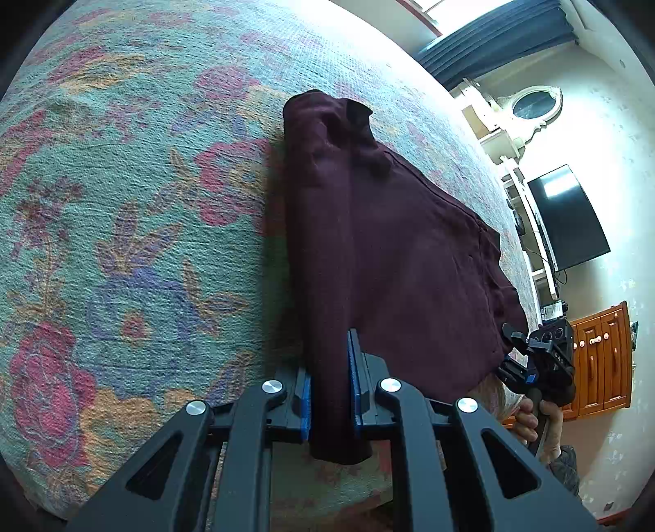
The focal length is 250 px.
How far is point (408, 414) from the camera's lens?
2.38 inches

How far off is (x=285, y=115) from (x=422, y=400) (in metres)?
0.17

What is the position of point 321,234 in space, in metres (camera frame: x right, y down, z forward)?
(-0.004, -0.019, 0.117)

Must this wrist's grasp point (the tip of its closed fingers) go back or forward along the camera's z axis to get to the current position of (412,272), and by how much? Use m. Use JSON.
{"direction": "forward", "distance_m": 0.047}

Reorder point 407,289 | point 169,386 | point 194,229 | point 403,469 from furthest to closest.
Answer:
1. point 407,289
2. point 194,229
3. point 169,386
4. point 403,469

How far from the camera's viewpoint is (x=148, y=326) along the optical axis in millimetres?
78

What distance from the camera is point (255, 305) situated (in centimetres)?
11.0

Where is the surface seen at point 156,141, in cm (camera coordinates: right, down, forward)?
(-9.3, -7.2, 9.6)

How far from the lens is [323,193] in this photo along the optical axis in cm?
12.7

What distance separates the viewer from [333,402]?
8.3 centimetres

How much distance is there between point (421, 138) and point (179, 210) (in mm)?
379

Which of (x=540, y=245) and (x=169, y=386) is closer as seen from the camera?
(x=169, y=386)

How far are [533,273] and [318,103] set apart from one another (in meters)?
1.85

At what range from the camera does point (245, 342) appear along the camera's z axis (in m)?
0.10

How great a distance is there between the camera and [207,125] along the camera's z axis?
11.9cm

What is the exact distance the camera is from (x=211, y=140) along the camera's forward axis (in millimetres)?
118

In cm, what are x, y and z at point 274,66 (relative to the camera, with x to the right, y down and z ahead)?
(-5.4, -20.5, 17.9)

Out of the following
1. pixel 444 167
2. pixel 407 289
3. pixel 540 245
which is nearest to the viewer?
pixel 407 289

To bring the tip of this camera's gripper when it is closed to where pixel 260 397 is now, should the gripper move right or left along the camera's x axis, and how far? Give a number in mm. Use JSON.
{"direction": "left", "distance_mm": 21}

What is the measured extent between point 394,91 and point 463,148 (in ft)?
1.04

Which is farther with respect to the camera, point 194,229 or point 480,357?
point 480,357

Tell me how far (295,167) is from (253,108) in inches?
2.78

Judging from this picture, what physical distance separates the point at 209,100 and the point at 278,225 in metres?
0.10

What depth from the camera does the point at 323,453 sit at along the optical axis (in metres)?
0.08

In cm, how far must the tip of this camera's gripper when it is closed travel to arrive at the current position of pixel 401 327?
5.4

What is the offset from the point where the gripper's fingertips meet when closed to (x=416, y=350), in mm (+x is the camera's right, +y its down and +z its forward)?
(60, 17, 30)

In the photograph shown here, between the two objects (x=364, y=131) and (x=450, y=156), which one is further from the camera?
(x=450, y=156)
